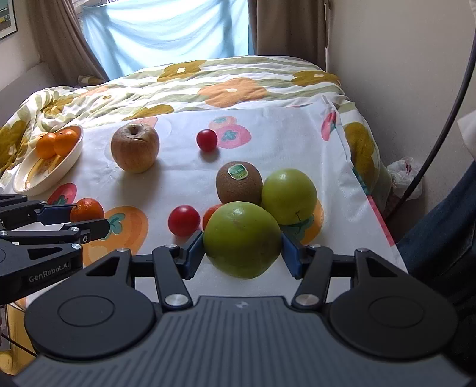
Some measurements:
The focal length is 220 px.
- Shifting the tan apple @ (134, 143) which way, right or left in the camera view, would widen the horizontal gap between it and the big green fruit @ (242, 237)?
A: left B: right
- A
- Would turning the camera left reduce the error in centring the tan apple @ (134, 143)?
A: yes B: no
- A
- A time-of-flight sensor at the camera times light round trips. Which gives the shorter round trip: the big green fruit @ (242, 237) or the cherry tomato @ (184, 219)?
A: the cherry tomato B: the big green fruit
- B
